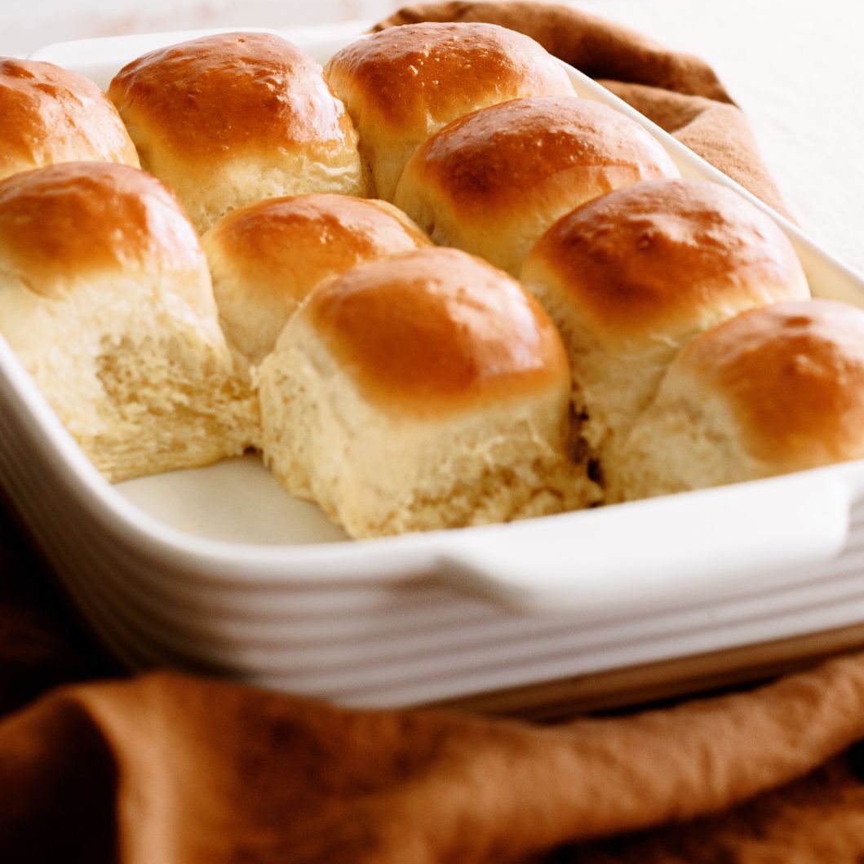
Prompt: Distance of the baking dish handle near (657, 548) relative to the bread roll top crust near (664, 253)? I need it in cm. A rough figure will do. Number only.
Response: 11

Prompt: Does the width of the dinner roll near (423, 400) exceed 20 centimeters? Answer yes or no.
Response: no

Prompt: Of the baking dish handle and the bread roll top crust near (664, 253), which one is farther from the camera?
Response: bread roll top crust

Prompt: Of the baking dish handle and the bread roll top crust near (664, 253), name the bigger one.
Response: baking dish handle

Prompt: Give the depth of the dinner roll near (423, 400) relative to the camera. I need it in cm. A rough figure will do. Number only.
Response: 58

